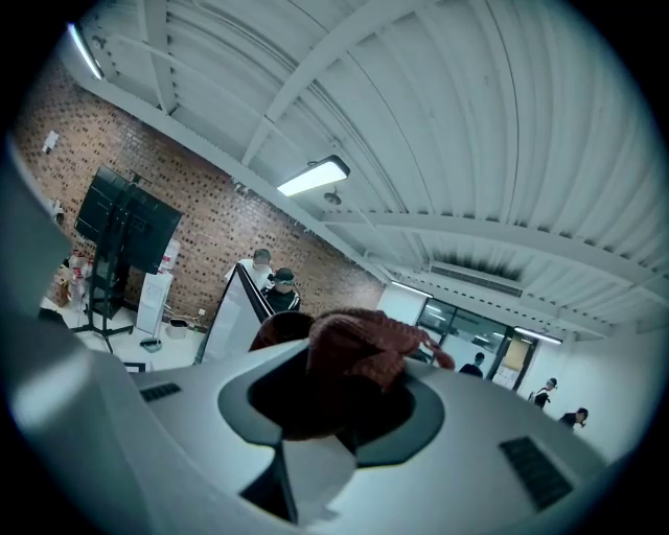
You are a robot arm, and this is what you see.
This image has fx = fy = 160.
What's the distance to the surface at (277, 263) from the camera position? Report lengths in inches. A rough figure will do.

I'd say 104 inches.

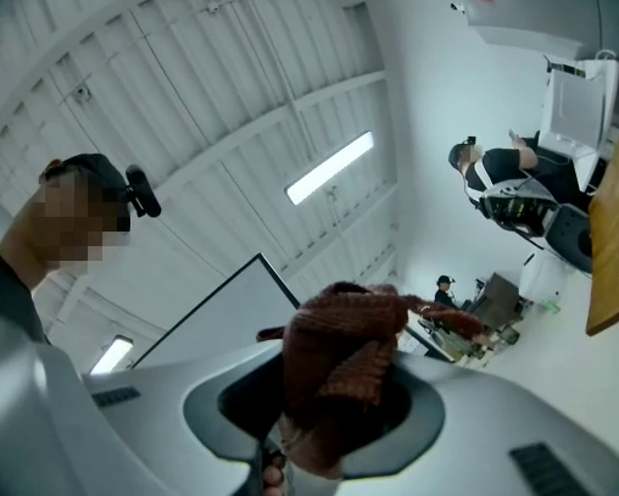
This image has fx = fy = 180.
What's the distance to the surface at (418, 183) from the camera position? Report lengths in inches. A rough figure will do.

I'd say 96 inches.

